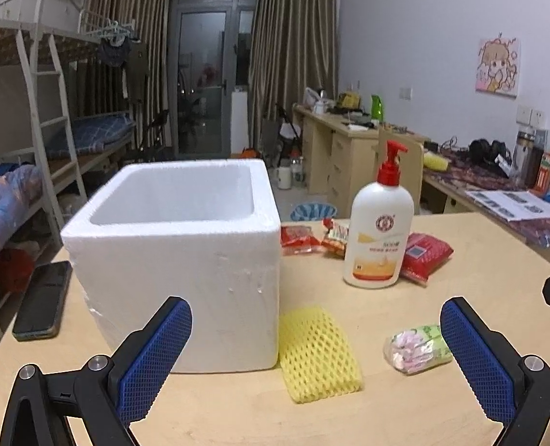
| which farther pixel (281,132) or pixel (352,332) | pixel (281,132) |
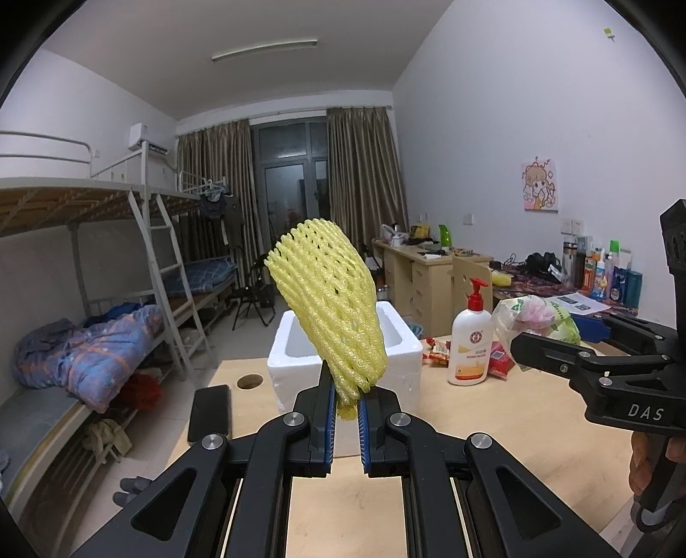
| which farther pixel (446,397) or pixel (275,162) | pixel (275,162) |
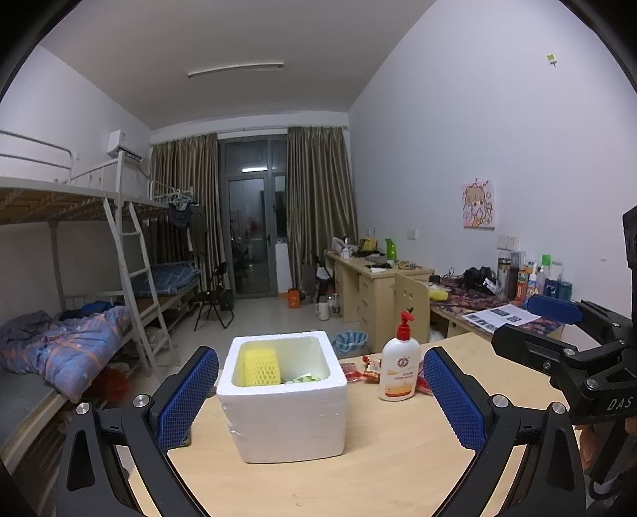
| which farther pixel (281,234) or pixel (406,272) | pixel (281,234) |
